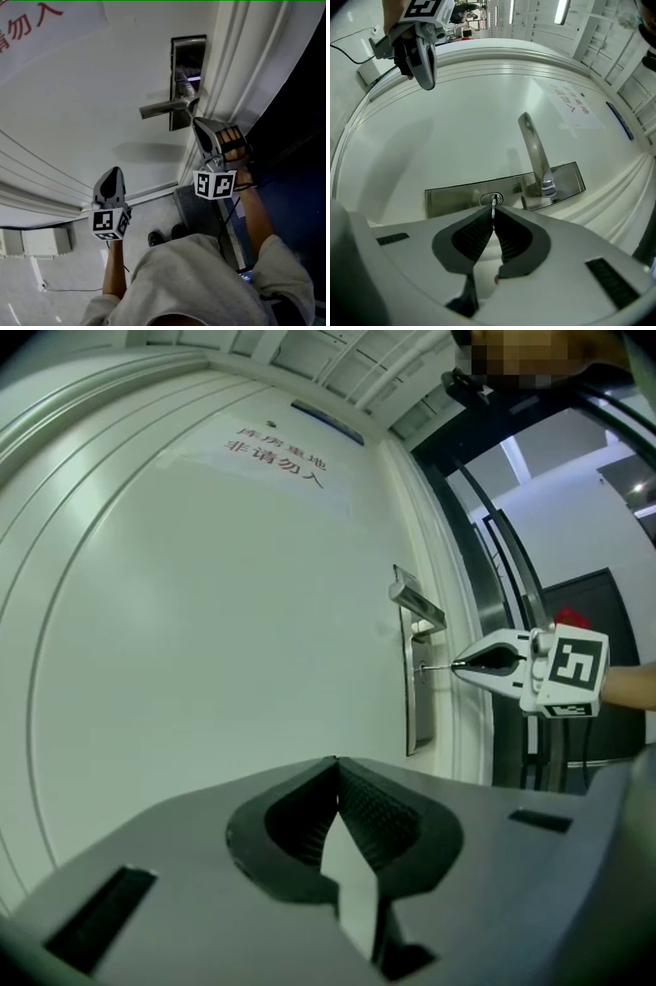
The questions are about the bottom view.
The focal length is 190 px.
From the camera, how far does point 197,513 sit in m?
0.171

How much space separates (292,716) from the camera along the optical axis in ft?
0.613

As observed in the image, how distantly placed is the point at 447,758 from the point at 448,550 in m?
0.487

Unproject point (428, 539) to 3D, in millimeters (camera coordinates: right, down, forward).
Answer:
(247, -297, 400)

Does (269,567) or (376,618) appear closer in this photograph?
(269,567)

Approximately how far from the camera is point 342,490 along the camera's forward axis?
32.0 centimetres

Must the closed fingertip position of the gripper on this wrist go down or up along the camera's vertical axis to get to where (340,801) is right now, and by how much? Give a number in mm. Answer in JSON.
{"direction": "down", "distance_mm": 27}

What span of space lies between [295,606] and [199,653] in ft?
0.367

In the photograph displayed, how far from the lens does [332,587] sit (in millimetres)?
248

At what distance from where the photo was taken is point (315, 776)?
83mm

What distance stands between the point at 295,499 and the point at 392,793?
0.361 m

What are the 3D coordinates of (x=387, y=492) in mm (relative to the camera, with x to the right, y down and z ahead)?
(164, -474, 435)

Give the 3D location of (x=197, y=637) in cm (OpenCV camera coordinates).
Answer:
(-11.9, -1.8, 15.6)

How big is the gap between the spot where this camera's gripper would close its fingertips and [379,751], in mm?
150

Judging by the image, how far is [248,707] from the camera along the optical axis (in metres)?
0.168

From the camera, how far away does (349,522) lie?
0.993 feet

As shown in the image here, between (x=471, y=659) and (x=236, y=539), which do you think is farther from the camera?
(x=471, y=659)

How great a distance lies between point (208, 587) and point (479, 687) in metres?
0.353

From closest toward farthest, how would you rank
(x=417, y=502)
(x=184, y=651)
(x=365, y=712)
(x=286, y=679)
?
(x=184, y=651) → (x=286, y=679) → (x=365, y=712) → (x=417, y=502)

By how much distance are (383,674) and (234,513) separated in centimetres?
29.0

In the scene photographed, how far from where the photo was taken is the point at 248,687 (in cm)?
17.2

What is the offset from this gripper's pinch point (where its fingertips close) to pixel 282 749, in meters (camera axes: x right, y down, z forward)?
(-0.058, 0.034, 0.065)

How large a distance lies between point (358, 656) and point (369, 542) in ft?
0.737

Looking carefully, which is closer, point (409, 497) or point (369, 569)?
point (369, 569)

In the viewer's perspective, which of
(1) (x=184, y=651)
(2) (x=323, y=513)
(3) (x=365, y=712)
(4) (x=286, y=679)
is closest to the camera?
(1) (x=184, y=651)

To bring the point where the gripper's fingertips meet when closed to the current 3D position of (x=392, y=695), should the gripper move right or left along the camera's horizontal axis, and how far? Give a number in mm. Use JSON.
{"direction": "right", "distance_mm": 79}

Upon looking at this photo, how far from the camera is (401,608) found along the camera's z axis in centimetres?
31.6
